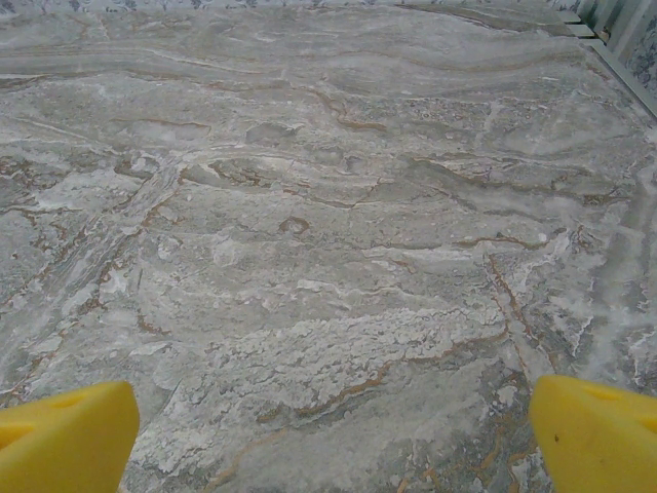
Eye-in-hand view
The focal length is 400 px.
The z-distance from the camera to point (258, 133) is 251 mm.
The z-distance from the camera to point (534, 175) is 227 mm.
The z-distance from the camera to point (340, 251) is 195 mm.
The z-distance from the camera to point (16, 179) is 226 mm.
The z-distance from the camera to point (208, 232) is 202 mm.
